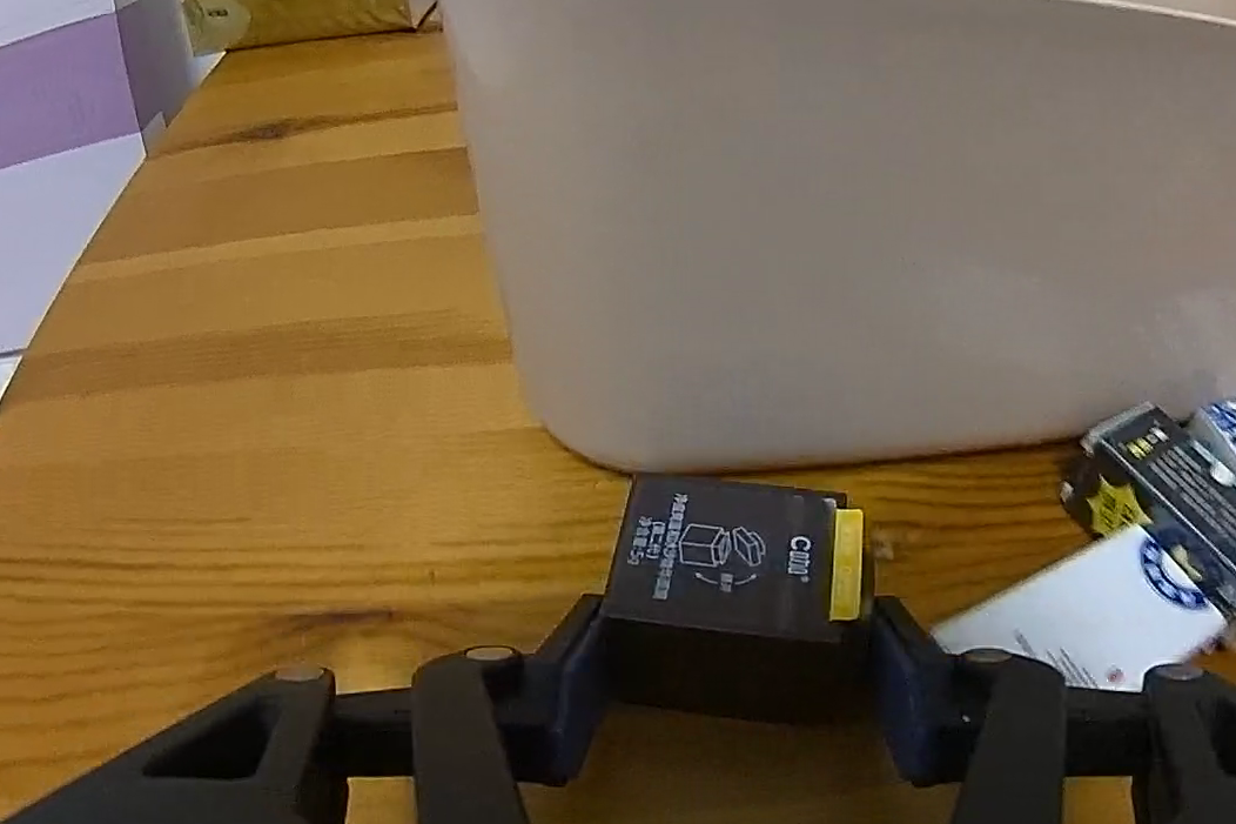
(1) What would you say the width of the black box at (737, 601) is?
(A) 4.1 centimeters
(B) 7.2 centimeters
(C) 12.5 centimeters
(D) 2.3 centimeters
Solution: A
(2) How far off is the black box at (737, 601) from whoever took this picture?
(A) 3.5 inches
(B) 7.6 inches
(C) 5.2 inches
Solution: C
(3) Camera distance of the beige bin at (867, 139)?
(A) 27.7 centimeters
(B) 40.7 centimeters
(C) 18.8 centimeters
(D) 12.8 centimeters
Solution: D
